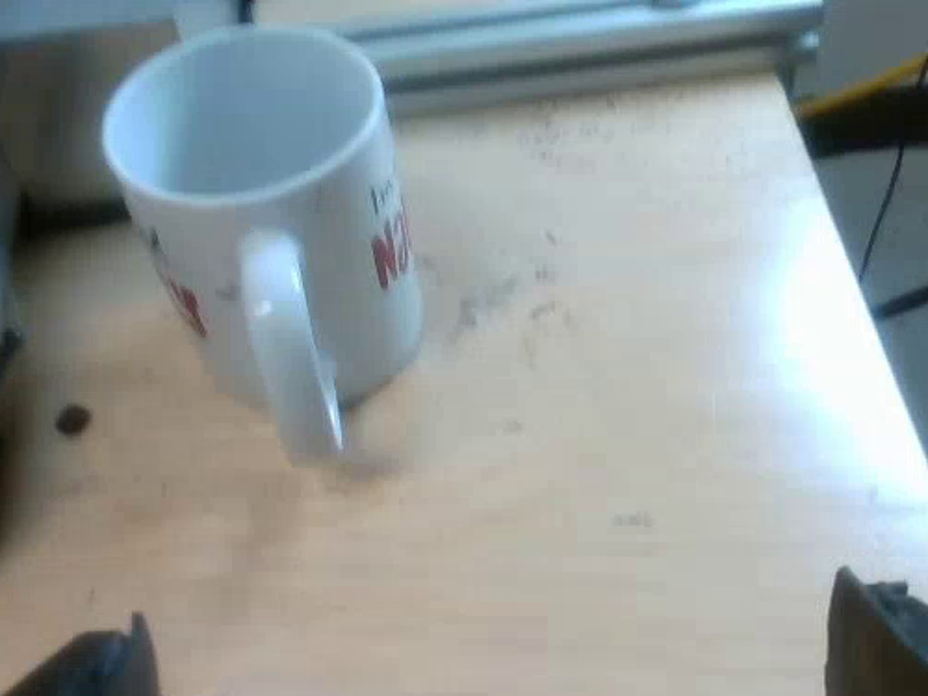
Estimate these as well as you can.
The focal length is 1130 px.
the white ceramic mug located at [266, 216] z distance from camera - 0.307 metres
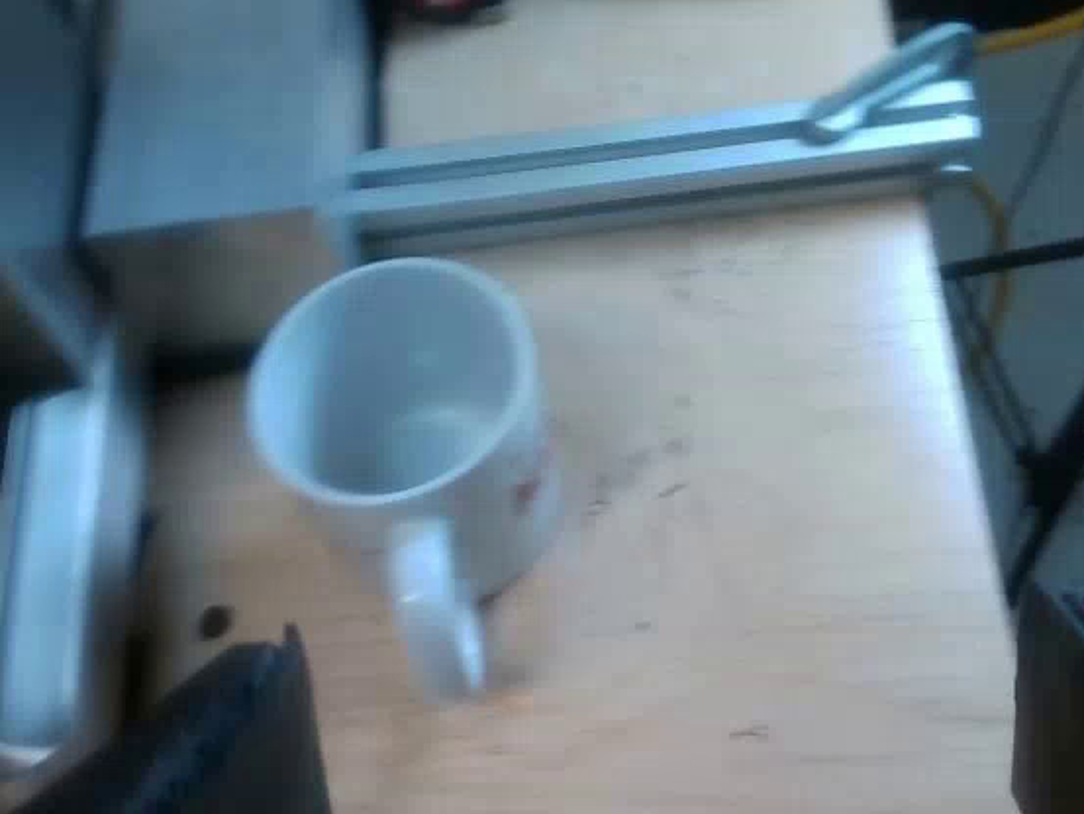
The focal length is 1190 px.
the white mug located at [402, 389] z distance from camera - 0.415 metres
